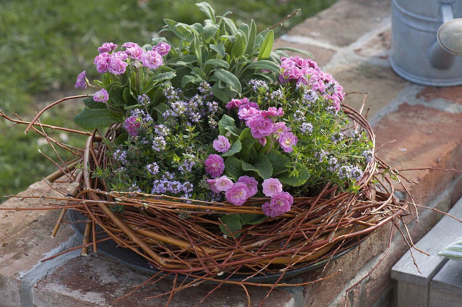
- the black plant tray @ <146, 267> end-to-end length: 38.1 centimetres
- the small purple flower @ <278, 204> end-to-end length: 4.0 centimetres
- the woven willow nest @ <255, 243> longest visible dimension: 43.4 centimetres
- the woven willow nest @ <255, 243> distance from viewpoint: 103.7 centimetres
